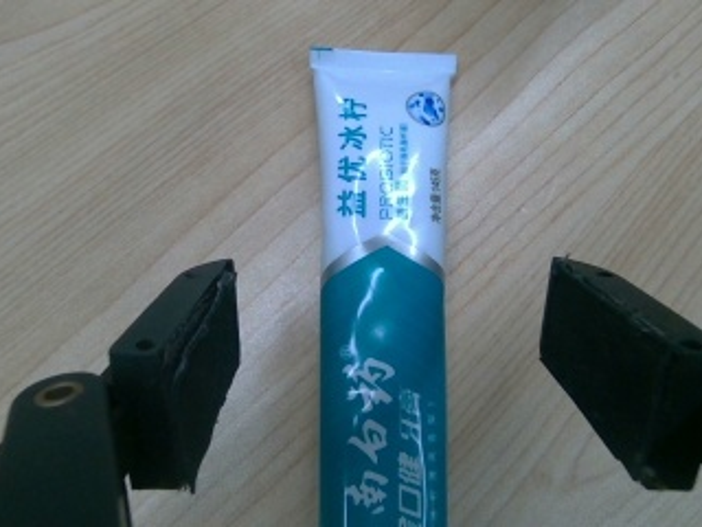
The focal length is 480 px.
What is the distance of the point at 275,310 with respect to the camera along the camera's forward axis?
0.145 metres

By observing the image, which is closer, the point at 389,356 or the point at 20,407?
the point at 20,407

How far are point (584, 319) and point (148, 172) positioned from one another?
133mm

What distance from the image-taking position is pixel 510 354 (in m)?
0.142

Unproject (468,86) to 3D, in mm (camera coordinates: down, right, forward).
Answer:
(-58, 38, 157)

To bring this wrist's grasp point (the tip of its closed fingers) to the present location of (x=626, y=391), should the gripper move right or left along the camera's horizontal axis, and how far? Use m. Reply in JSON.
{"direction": "right", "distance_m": 0.037}

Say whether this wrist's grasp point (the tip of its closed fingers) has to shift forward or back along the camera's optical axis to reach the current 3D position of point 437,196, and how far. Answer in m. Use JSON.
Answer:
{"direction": "forward", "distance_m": 0.024}

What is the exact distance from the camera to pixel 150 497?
0.135m

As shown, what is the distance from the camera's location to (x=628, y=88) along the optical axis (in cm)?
15.6

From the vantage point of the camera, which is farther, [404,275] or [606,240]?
[606,240]

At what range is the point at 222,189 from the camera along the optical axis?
0.152 m

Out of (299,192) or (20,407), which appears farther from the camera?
(299,192)

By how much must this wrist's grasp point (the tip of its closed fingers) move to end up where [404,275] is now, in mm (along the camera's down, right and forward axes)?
(-4, 7, 13)

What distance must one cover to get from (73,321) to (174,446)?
97 millimetres

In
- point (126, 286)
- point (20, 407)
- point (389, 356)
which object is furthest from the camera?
point (126, 286)

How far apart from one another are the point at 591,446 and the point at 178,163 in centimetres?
15.2

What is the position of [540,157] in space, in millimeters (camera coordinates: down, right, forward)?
(-34, 60, 152)

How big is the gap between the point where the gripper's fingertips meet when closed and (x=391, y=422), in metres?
0.032

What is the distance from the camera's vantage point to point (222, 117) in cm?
15.6

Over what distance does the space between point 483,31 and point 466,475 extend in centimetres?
14.0

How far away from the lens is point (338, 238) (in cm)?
13.1

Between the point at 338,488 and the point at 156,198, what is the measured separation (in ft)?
0.336

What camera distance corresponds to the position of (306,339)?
0.469ft

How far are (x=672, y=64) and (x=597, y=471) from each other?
131mm

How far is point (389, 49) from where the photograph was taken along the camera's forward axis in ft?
0.521

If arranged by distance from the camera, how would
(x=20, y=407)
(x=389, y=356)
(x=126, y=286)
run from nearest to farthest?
(x=20, y=407) < (x=389, y=356) < (x=126, y=286)

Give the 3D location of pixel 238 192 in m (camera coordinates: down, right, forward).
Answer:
(-0.023, -0.036, 0.151)
